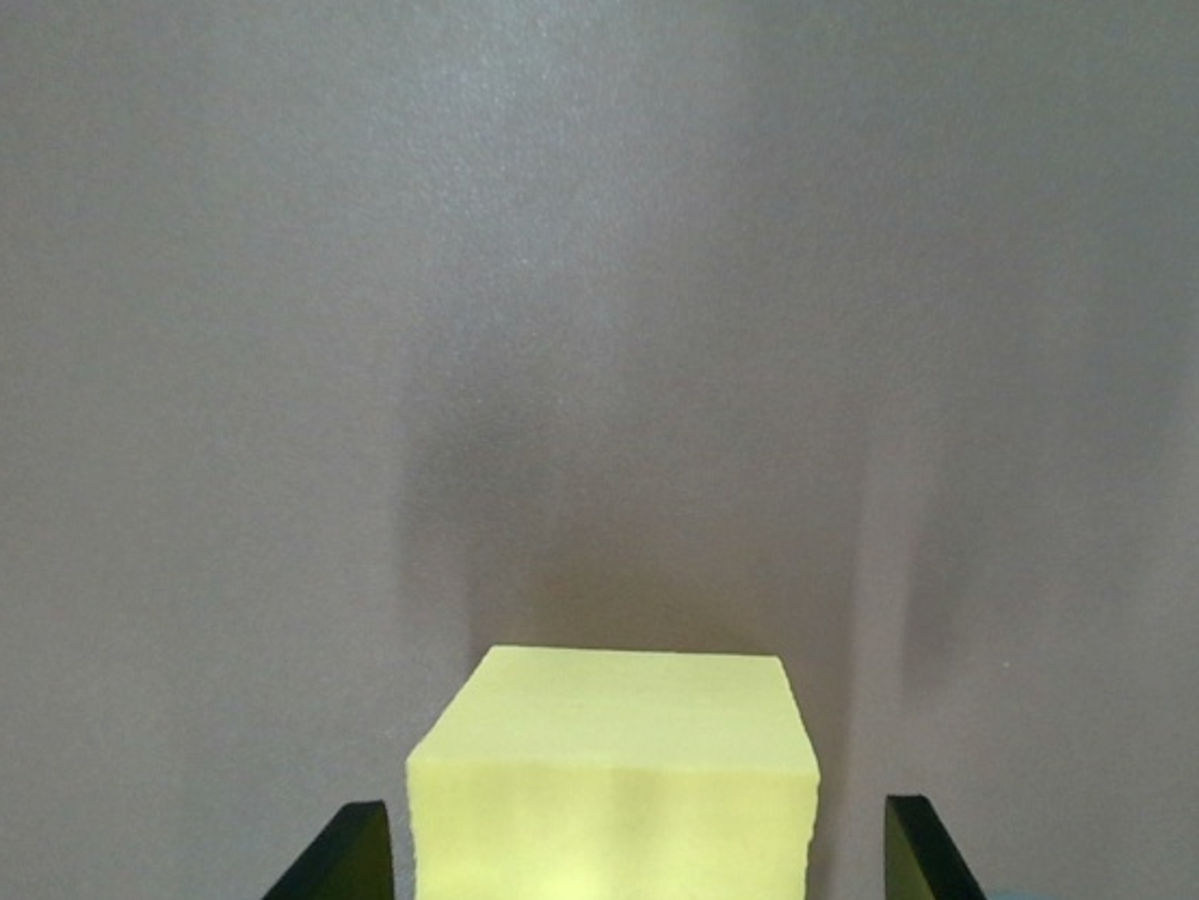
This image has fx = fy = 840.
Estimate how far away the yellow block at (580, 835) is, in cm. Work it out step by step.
Real size ≈ 5.8 cm
Edge pixels: (414, 835), (810, 835)
Size in the image = 810 - 414 = 396 px
Distance from the camera = focal length * real size / size in the image = 840 * 5.8 / 396 = 12.3 cm
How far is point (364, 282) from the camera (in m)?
0.171
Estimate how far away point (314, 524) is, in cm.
17.5
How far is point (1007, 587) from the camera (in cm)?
18.0
